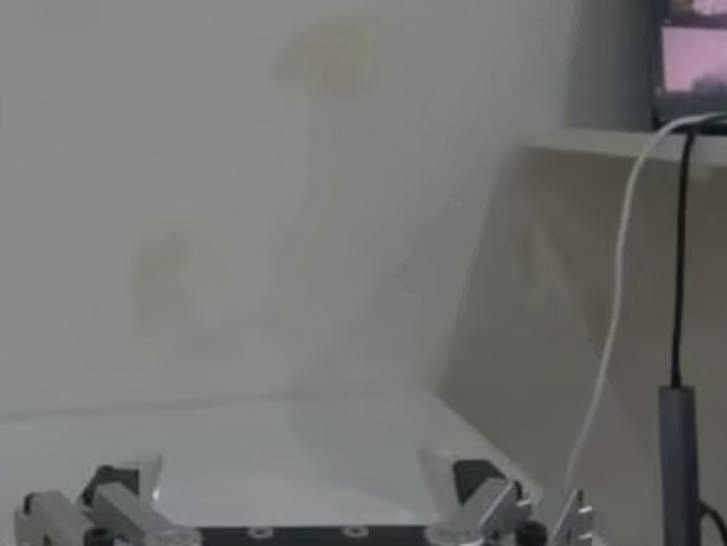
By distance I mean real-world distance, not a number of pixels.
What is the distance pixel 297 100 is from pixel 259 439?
305 mm

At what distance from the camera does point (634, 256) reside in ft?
2.587

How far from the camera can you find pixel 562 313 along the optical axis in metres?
0.765

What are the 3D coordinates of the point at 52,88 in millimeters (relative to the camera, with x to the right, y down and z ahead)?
(-257, -154, 521)

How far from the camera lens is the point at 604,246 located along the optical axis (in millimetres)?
763

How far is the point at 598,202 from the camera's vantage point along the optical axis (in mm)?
750

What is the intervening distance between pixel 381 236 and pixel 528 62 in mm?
223

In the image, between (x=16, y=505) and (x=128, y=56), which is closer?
(x=16, y=505)

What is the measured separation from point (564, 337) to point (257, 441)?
387 millimetres

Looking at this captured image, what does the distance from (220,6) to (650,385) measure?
639 millimetres

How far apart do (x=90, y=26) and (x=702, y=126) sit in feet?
1.571

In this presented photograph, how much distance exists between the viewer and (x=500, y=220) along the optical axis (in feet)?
2.333

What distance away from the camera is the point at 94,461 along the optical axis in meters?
0.495

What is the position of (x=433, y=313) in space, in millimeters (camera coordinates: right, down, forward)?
(70, 43, 702)

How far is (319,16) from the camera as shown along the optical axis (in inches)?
23.55

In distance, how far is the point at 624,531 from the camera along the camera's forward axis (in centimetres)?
86.4

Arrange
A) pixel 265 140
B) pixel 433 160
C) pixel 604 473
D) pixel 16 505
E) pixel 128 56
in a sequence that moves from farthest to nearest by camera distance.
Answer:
pixel 604 473
pixel 433 160
pixel 265 140
pixel 128 56
pixel 16 505

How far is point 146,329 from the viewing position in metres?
0.586

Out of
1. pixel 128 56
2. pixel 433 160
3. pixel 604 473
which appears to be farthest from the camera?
pixel 604 473

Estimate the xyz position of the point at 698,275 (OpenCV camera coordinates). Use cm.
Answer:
(38.8, 0.6, 83.8)

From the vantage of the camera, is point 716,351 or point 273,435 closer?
point 273,435

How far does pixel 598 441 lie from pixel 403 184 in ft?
1.345

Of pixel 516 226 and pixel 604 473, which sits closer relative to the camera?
pixel 516 226
